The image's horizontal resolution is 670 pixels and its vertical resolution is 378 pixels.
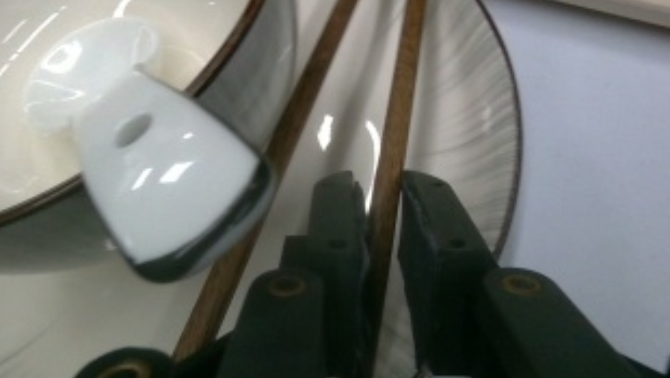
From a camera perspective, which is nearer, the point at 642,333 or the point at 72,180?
the point at 72,180

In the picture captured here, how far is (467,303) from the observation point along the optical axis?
2.89 inches

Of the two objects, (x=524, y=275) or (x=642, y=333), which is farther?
(x=642, y=333)

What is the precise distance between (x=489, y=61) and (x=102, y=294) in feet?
0.407

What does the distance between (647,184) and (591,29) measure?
0.192 ft

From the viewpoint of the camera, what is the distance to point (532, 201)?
5.38 inches

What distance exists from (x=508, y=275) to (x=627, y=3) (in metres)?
0.128

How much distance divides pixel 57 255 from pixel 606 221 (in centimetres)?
13.6

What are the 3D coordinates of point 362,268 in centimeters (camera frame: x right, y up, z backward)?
(0.4, -1.3, -7.8)

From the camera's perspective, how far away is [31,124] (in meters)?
0.129

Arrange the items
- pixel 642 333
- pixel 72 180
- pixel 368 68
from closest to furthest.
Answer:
pixel 72 180 → pixel 642 333 → pixel 368 68

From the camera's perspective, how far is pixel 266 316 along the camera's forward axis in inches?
2.48

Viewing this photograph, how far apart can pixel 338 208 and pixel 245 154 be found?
1.63 inches

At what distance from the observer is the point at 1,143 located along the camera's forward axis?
5.00 inches

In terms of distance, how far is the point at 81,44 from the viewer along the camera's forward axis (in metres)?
0.134

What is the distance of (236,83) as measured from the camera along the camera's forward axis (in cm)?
7.9

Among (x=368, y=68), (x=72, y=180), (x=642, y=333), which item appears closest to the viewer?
(x=72, y=180)

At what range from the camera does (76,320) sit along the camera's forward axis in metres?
0.128

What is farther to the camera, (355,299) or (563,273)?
(563,273)

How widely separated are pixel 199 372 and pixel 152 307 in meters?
0.074

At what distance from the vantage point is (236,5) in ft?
0.412

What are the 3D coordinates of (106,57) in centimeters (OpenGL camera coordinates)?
(-6.6, 3.8, -13.3)

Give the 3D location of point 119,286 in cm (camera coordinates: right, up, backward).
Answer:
(-6.1, -2.7, -13.2)
